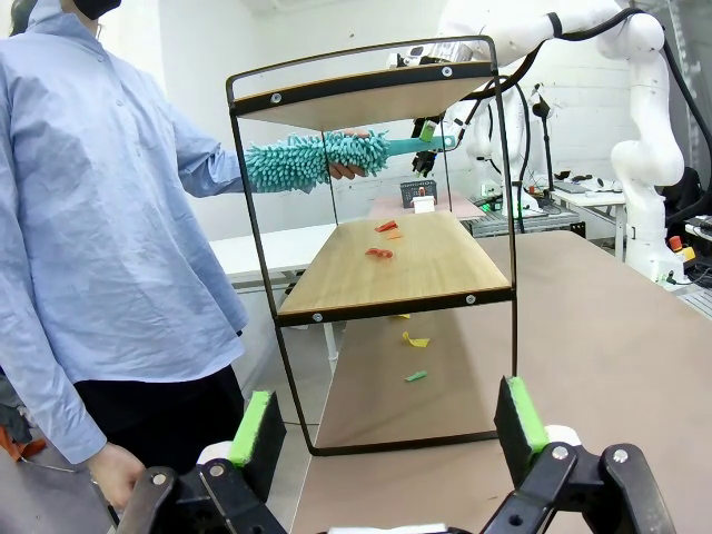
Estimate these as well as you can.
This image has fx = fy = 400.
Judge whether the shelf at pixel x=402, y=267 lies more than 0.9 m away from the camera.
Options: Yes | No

No

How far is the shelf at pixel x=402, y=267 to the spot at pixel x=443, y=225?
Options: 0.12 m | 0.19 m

0.19 m

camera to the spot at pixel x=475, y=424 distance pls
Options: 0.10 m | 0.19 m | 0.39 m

0.39 m

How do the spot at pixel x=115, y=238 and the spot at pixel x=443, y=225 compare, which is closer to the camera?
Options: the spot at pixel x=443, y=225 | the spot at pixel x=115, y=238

the spot at pixel x=115, y=238

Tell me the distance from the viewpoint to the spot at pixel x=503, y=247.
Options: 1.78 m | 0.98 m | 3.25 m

0.98 m

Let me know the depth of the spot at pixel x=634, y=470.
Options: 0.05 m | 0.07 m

0.07 m

